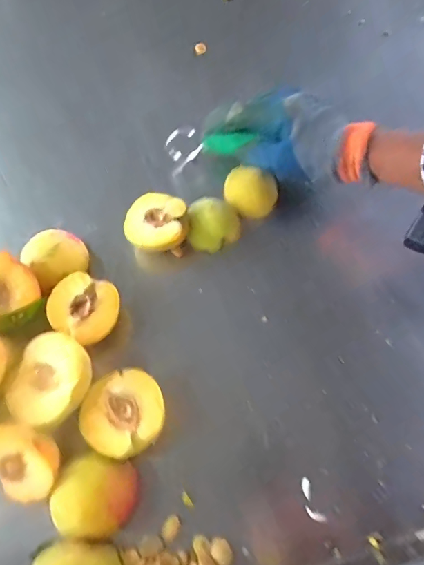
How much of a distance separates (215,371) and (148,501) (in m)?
0.110

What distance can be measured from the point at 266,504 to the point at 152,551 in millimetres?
86

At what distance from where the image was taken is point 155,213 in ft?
1.250

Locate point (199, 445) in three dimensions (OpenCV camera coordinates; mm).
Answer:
(-10, 128, 327)

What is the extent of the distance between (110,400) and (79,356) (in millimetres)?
41

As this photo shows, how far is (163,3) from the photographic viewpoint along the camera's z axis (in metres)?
0.612

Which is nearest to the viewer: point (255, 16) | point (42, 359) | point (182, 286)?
point (42, 359)

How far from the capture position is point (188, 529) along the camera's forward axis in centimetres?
29.6

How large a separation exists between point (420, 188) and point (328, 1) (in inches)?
14.36

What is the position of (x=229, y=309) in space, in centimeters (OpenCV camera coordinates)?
(1.6, 2.4, 37.1)

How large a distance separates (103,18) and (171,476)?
62.8 centimetres

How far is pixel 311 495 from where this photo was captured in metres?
0.303

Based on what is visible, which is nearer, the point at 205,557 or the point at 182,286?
the point at 205,557

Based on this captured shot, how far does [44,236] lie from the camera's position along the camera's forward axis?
38.1 centimetres

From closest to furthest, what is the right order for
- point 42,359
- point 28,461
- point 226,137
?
point 28,461 < point 42,359 < point 226,137

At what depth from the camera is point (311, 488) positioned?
1.003 feet

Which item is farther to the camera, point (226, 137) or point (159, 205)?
point (226, 137)

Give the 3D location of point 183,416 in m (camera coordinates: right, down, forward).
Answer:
(-0.023, 0.109, 0.337)

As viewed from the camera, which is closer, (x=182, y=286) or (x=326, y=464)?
(x=326, y=464)

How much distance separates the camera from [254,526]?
30.0 cm

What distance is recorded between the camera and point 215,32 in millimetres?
589

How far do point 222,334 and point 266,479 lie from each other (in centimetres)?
11.9

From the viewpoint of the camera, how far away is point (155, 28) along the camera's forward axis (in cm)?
60.7
